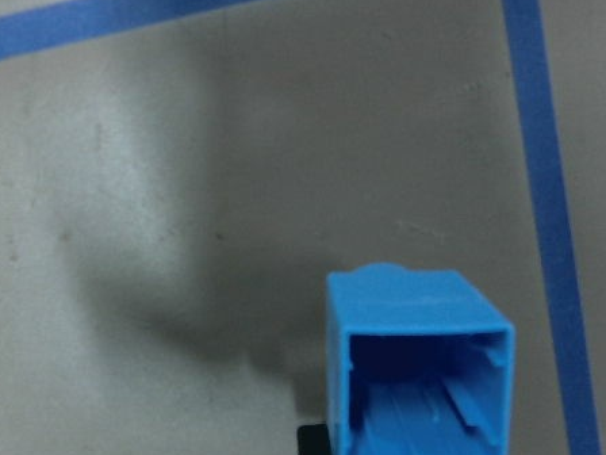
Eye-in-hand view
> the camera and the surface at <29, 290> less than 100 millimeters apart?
No.
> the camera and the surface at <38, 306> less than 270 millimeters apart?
Yes.
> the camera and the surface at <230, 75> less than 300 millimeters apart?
Yes.
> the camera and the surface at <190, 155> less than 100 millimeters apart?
No.
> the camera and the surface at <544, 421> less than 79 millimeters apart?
No.
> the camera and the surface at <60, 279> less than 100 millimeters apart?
No.
